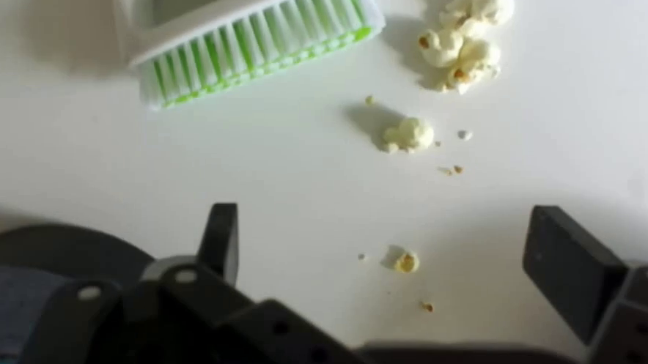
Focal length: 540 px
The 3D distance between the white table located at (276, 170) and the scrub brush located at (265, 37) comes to 0.07 m.
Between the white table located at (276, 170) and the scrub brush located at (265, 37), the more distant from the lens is the white table.
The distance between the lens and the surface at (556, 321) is 0.28 m.
